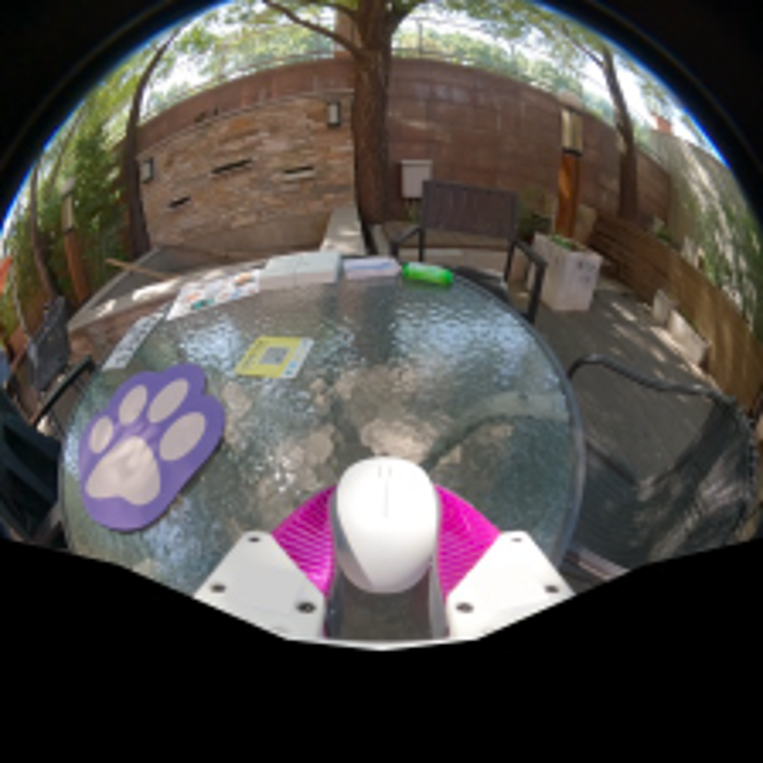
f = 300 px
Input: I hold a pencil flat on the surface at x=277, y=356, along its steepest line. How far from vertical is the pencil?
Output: 90°
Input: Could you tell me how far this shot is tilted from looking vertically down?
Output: 47°
